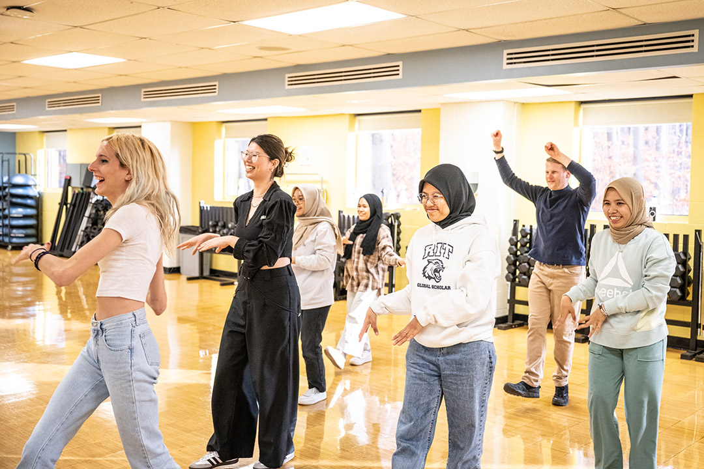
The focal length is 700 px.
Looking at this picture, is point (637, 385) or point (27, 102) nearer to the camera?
point (637, 385)

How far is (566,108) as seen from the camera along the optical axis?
774 cm

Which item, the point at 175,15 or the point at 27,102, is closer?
the point at 175,15

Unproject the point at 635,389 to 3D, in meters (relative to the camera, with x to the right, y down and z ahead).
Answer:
(1.26, 0.69, 3.13)

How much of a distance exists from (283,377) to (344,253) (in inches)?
98.9

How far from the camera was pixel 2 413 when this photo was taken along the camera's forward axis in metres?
4.48

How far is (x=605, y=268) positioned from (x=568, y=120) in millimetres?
4796

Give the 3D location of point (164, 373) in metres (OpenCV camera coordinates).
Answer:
(-1.48, 1.10, 5.55)

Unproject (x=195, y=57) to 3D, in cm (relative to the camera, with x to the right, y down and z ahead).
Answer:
(-154, -174, 693)

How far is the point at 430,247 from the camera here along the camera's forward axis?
282cm

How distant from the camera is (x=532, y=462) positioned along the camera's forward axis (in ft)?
12.6

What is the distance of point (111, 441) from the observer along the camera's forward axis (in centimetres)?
403

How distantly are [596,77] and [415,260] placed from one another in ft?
12.0

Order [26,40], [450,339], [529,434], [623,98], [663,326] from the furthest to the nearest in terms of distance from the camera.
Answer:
[623,98]
[26,40]
[529,434]
[663,326]
[450,339]

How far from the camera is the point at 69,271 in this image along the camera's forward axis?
234 cm

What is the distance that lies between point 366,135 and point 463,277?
286 inches

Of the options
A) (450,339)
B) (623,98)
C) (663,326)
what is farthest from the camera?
(623,98)

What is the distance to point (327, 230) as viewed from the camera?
4723 millimetres

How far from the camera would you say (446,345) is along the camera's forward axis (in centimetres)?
272

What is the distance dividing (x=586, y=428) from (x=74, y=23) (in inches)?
186

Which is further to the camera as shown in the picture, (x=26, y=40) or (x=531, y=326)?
(x=26, y=40)

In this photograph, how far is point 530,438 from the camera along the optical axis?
423 centimetres

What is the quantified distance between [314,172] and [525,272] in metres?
3.76
